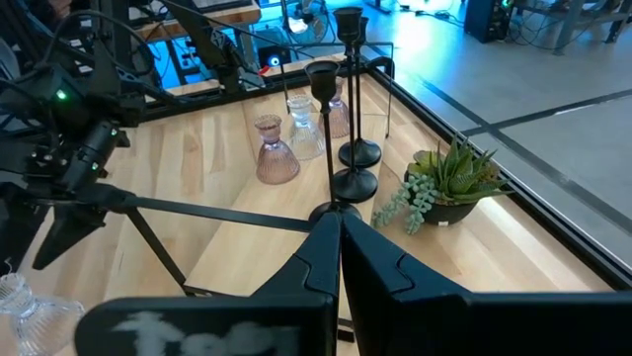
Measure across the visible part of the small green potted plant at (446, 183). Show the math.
True size ~ 15.5 cm
Edges: (383, 205), (497, 166)
Size in the image = sqrt((497 - 383)**2 + (205 - 166)**2) = 120 px
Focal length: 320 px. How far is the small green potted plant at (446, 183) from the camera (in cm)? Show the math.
Distance = focal length * true size / size in the image = 320 * 15.5 / 120 = 41.3 cm
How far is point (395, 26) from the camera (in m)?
3.90
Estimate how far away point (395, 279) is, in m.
0.06
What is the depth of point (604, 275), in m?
0.37
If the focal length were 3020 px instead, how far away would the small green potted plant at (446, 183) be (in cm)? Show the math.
Distance = focal length * true size / size in the image = 3020 * 15.5 / 120 = 390.1 cm
